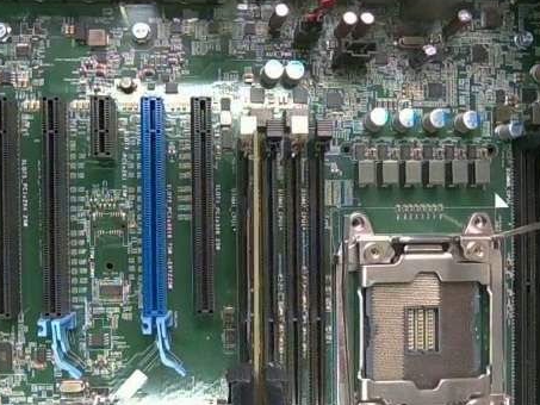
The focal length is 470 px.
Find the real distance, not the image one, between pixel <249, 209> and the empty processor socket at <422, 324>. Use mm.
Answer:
Looks like 92 mm.
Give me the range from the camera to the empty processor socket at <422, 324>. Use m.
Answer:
It's 0.211 m away.
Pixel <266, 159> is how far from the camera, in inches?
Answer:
The depth is 7.9 in.
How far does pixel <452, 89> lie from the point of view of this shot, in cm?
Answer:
Estimated at 22.0 cm.
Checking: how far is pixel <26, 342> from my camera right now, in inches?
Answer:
7.4 in, roughly.
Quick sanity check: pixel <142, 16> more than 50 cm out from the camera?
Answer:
no
